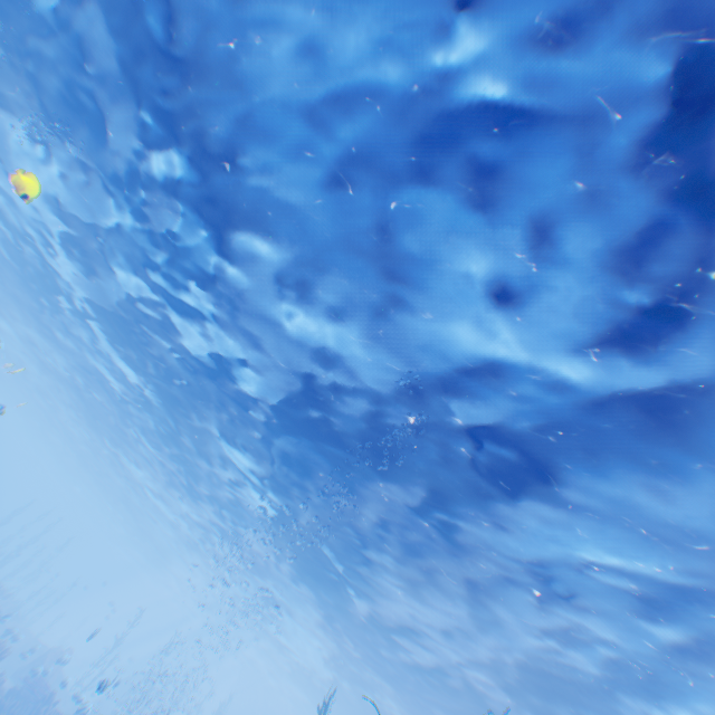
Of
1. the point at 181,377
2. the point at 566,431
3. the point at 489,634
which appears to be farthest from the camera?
the point at 181,377

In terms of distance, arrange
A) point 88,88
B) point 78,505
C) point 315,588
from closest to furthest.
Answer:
point 88,88 < point 315,588 < point 78,505

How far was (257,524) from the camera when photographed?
21.0 meters

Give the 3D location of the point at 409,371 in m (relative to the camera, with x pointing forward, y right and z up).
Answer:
(9.19, 1.34, -0.36)

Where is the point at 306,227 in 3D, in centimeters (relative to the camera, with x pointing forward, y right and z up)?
(875, -124, 319)

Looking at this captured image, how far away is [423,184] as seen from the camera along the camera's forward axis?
679 centimetres

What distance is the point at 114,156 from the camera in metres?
11.5

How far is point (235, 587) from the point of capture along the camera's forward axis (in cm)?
3216

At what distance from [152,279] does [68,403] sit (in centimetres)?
2738

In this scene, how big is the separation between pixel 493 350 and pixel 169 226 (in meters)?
10.8

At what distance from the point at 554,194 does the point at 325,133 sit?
4.60m

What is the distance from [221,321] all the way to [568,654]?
15.7 metres

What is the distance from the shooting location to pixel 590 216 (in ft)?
18.6

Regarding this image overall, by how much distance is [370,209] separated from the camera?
7625 mm

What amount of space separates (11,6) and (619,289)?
18037 millimetres

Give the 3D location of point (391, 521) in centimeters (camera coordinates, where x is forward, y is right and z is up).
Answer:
(1304, 124, -597)

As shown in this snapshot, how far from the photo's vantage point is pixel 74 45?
10.0 meters

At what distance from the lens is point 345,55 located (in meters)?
6.45

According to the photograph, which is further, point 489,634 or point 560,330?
point 489,634

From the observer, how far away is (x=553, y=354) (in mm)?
7020

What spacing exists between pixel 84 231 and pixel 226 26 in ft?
38.6

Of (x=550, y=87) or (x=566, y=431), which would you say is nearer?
(x=550, y=87)
